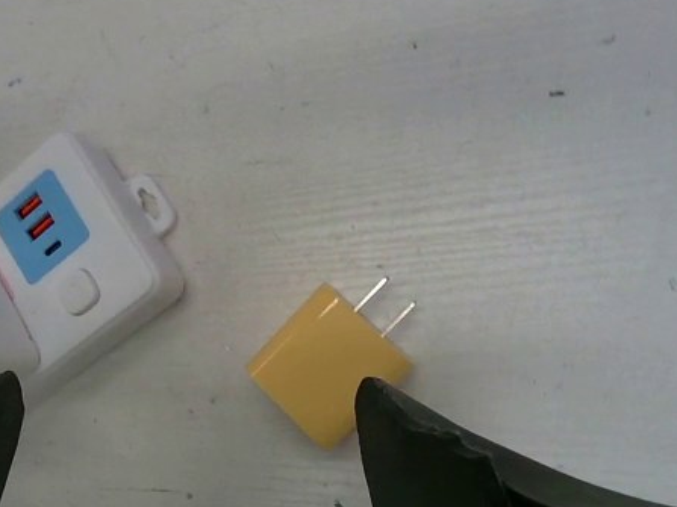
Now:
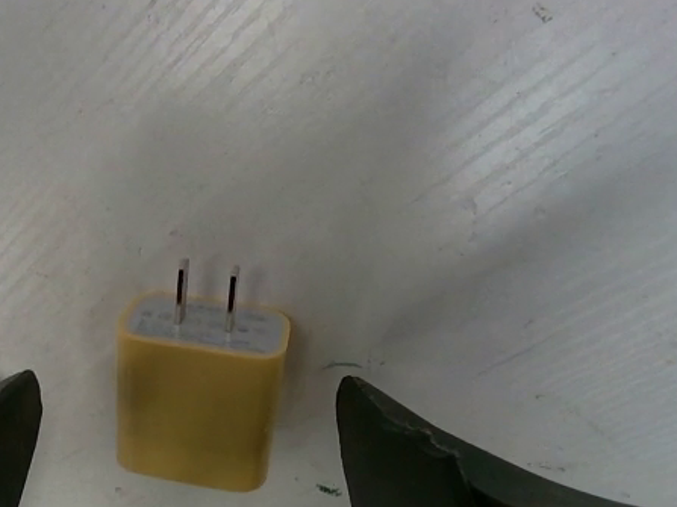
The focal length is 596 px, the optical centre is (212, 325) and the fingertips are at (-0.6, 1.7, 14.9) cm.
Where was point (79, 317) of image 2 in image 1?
[278, 275]
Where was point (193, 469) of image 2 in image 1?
[297, 403]
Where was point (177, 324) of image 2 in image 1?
[363, 303]
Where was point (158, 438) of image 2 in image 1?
[294, 365]
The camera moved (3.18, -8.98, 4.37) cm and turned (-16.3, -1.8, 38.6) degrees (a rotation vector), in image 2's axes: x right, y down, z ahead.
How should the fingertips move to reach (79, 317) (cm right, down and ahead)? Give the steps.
In image 1: (278, 275)
Lens distortion: small
With the camera's turn undone = (278, 275) rotated by (16.3, 1.8, -38.6) degrees = (194, 68)
Disparity in y = 68 - 317 = -249 px
Pixels from centre = 68 - 325 = -257 px
Depth = (focal length * move down - pixels from centre * move ahead) / disparity = (596 * (-8.98) - (-257) * 4.37) / (-249) = (-5352.08 - (-1123.09)) / (-249) = -4228.99 / (-249) = 17.0 cm
Right of the camera = (x - centre x) * depth / focal length = (79 - 212) * 17.0 / 596 = -3.8 cm
Down from the camera = (y - centre y) * depth / focal length = (317 - 325) * 17.0 / 596 = -0.2 cm
Offset = (right, down, depth) - fingertips = (-3.8, -0.2, 17.0) - (-0.6, 1.7, 14.9) = (-3.2, -1.9, 2.1) cm
Between the fingers? no
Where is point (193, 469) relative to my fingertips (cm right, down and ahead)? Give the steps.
In image 1: (297, 403)
Lens distortion: small
With the camera's turn undone = (297, 403) rotated by (16.3, 1.8, -38.6) degrees = (291, 167)
Disparity in y = 167 - 469 = -302 px
Pixels from centre = 167 - 325 = -158 px
Depth = (focal length * move down - pixels from centre * move ahead) / disparity = (596 * (-8.98) - (-158) * 4.37) / (-302) = (-5352.08 - (-690.46)) / (-302) = -4661.62 / (-302) = 15.4 cm
Right of the camera = (x - centre x) * depth / focal length = (193 - 212) * 15.4 / 596 = -0.5 cm
Down from the camera = (y - centre y) * depth / focal length = (469 - 325) * 15.4 / 596 = 3.7 cm
Offset = (right, down, depth) - fingertips = (-0.5, 3.7, 15.4) - (-0.6, 1.7, 14.9) = (0.1, 2.0, 0.5) cm
Between the fingers? maybe
